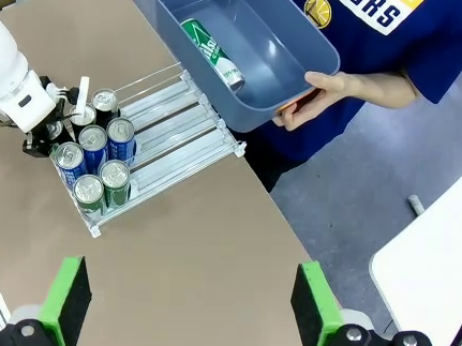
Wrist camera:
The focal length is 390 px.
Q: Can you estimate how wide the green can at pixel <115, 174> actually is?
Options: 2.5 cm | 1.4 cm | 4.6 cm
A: 4.6 cm
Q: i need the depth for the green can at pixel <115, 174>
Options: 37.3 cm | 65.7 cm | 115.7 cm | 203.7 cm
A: 65.7 cm
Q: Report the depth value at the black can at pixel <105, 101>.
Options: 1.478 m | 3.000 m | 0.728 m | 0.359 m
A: 0.728 m
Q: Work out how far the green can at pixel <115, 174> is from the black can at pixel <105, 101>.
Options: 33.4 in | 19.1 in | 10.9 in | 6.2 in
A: 6.2 in
